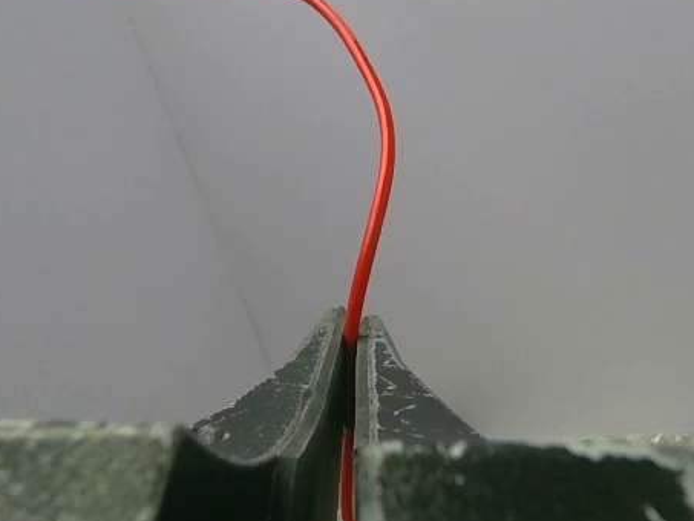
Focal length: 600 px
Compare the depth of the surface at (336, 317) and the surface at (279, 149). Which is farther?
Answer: The surface at (279, 149) is further.
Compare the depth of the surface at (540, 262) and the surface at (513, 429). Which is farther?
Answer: The surface at (513, 429) is further.
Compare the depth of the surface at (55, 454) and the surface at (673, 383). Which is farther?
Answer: The surface at (673, 383) is further.
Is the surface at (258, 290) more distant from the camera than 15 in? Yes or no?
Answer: Yes
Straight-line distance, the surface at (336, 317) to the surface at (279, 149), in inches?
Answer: Around 21.7 in.
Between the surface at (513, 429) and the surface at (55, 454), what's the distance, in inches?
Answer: Straight line: 32.6 in.
